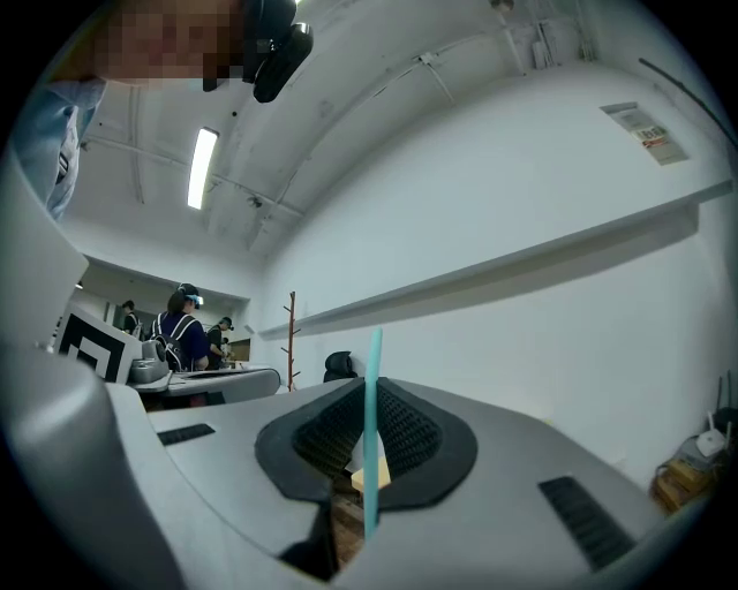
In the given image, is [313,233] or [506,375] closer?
[506,375]

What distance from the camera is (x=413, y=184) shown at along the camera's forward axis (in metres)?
1.150

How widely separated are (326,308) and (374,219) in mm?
861

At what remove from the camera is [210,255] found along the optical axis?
9.560 feet

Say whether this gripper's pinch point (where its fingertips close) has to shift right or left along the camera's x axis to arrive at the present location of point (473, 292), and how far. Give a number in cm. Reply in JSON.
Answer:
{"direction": "right", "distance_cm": 58.5}

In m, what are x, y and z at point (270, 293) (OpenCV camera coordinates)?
(-1.759, 0.002, 2.839)

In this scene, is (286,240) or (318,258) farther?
(286,240)

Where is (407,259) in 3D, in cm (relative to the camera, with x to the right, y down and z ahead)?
(23.4, -20.6, 104.8)

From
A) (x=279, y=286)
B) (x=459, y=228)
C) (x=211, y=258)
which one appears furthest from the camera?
(x=211, y=258)

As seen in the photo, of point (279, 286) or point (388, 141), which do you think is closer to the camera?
point (388, 141)

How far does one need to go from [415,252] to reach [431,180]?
0.564m

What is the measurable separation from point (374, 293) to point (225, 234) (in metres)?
3.983

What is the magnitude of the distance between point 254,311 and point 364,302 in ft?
10.586

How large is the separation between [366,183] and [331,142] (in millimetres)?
709

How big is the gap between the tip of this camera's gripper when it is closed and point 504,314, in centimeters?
95.0

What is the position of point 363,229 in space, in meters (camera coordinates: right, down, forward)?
(-0.050, -0.534, 1.414)

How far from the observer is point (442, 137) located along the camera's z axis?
3.434ft

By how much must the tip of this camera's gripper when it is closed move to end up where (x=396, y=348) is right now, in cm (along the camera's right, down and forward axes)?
(18.7, 32.7, 104.4)

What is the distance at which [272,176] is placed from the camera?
2068mm

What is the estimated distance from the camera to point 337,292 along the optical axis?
1465 millimetres

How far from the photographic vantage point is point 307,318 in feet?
5.877

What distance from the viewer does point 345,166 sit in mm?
1868

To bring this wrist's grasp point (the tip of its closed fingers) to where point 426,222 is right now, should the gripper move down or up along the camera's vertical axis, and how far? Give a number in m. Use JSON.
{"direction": "up", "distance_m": 0.491}

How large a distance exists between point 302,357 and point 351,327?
3.073 ft

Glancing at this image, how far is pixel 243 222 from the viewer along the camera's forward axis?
287.9 cm

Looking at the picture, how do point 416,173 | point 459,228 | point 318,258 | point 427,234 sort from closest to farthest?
point 459,228
point 427,234
point 416,173
point 318,258

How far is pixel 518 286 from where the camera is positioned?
72.8 centimetres
